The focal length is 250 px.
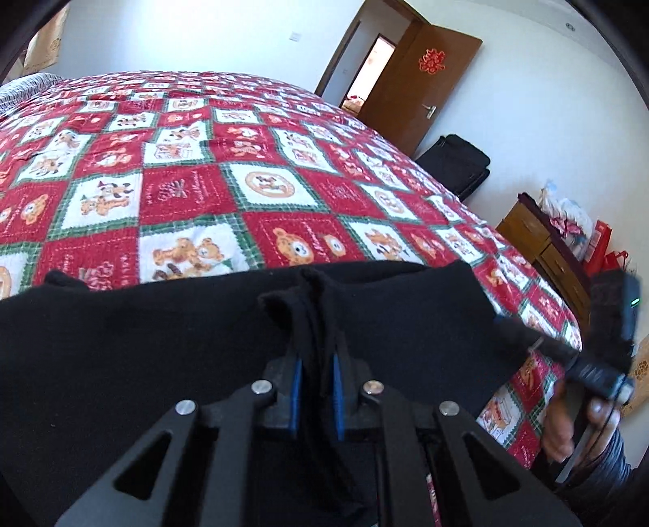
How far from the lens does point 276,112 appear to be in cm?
44.8

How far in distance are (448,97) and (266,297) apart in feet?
8.63

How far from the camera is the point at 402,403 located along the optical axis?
0.220ft

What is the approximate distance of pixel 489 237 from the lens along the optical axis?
1.459 ft

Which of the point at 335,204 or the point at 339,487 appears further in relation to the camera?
the point at 335,204

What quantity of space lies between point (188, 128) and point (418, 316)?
1.245 feet

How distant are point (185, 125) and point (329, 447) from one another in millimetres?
418

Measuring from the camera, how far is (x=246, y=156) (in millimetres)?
274

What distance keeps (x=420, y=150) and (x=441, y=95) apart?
656 millimetres

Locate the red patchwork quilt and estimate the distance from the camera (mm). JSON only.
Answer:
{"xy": [252, 195], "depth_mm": 216}

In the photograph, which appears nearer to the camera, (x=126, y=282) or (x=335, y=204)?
(x=126, y=282)

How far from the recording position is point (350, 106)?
12.197 ft

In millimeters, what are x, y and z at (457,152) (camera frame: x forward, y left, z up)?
(1765, -1268, 1115)

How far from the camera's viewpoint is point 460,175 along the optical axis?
1.73 metres

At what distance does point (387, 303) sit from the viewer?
164 mm

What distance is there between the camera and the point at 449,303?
0.638ft

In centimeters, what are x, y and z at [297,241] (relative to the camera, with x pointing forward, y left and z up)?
(19.6, 1.5, 2.8)
